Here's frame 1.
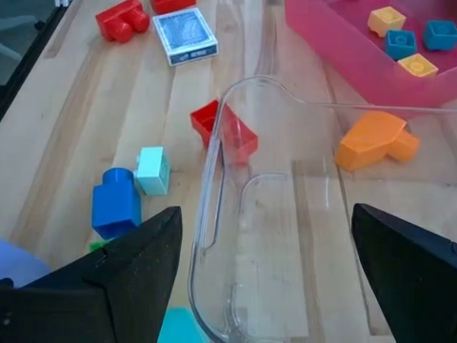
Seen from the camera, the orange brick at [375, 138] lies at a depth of 11 inches.
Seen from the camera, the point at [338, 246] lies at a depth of 10 inches.
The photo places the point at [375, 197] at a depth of 11 inches.
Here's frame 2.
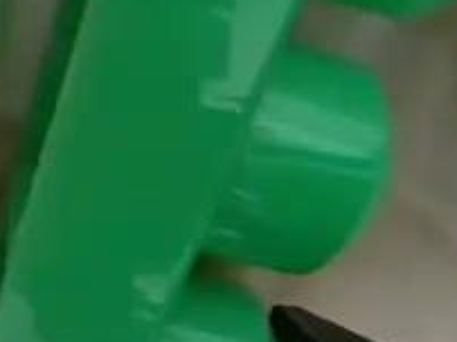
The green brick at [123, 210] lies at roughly 3 inches from the camera.
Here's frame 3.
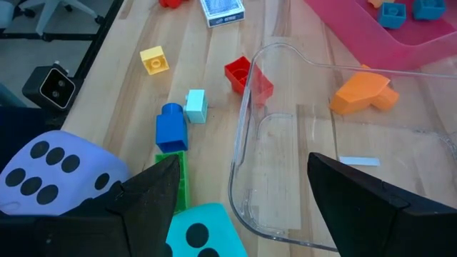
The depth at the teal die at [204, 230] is 7 inches.
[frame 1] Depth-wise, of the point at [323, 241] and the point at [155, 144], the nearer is the point at [323, 241].
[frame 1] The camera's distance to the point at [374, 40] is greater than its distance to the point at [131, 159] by 3 inches.
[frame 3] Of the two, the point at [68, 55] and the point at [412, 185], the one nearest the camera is the point at [412, 185].
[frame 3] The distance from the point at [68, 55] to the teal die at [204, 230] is 77 inches.
